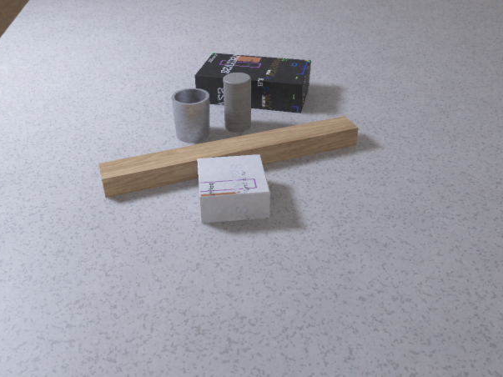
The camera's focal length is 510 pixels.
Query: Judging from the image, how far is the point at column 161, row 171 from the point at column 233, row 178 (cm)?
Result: 9
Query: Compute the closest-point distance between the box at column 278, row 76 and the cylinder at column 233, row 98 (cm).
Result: 3
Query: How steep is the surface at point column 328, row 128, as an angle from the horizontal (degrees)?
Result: 0
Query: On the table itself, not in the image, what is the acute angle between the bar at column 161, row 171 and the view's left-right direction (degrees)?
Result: 21
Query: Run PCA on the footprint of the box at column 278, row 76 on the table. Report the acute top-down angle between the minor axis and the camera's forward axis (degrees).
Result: 13
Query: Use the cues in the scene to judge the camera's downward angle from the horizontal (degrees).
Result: 36
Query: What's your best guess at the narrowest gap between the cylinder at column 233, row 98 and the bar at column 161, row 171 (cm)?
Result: 5
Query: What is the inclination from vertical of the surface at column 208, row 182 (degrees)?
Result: 90
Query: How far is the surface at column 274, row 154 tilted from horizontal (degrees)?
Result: 90
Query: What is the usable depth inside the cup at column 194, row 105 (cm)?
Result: 5
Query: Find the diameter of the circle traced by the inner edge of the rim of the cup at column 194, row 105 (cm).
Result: 4
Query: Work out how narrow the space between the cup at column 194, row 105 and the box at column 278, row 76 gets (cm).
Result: 6
